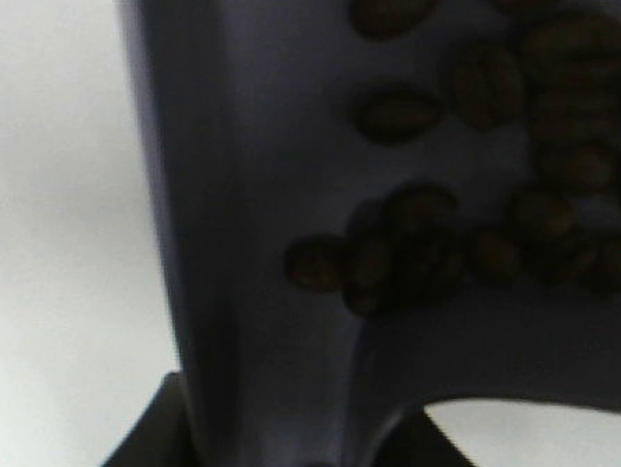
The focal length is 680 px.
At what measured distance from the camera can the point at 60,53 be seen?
121 mm

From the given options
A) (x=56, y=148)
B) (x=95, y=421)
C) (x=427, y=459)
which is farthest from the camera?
(x=95, y=421)

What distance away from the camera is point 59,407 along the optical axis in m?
0.179

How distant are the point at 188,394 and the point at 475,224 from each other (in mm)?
54

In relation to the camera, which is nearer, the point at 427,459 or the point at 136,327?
the point at 427,459

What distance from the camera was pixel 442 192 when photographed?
0.363ft

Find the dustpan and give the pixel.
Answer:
(250, 148)

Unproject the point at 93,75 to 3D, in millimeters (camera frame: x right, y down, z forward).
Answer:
(-39, -28, 123)

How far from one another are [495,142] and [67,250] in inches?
3.63

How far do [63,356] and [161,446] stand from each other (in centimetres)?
8.8

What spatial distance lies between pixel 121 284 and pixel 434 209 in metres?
0.075

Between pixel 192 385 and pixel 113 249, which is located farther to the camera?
pixel 113 249

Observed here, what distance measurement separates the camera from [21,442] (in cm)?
18.9

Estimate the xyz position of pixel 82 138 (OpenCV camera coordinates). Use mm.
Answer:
(-44, -18, 130)

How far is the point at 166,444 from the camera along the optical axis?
0.090 meters

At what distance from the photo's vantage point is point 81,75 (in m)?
0.123

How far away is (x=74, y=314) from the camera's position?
0.159m

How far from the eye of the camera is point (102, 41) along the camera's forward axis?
4.67 inches
